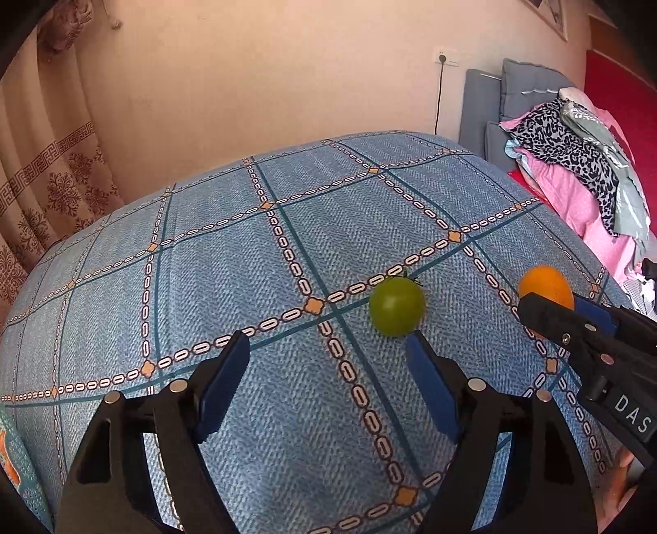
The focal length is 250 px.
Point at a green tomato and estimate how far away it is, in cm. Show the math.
Pixel: (397, 306)
Edges: (397, 276), (397, 337)
Size in pixels = 337 - 276 = 61 px
Real size: about 3.4 cm
Distance from the camera = focal length * real size / size in pixels = 250 * 3.4 / 61 = 13.9 cm
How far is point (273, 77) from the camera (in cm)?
70.1
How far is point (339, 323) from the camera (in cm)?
15.5
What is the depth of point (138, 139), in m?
0.635
